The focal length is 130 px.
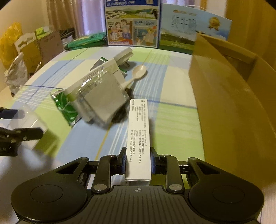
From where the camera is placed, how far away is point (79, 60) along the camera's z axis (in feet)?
1.366

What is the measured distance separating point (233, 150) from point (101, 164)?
0.412 ft

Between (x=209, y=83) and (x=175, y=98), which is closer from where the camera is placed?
(x=209, y=83)

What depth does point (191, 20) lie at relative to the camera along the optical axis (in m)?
0.337

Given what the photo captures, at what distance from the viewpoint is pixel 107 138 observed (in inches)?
8.12

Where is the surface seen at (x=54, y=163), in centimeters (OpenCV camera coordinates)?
(-13.3, 7.2, 16.9)

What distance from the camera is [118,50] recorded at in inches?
17.78

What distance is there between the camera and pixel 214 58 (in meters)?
0.157

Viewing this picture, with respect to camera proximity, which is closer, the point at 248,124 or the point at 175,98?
the point at 248,124

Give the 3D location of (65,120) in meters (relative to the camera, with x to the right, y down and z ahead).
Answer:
(-0.143, 0.004, 0.230)

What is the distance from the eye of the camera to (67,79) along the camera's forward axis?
1.087 feet

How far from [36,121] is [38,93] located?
0.677 ft

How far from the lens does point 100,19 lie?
111.6cm

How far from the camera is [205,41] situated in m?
0.186

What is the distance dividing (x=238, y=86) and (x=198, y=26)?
411mm

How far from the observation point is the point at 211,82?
176mm

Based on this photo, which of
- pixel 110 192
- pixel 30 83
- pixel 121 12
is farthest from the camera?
pixel 121 12

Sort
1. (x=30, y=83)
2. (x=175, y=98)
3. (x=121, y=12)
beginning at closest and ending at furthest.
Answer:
(x=175, y=98)
(x=30, y=83)
(x=121, y=12)

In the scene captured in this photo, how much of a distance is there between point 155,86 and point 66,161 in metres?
0.241

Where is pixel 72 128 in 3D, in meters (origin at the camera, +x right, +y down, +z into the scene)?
(-0.119, 0.018, 0.218)

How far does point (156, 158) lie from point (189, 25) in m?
0.486

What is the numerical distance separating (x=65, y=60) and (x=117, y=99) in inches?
15.51
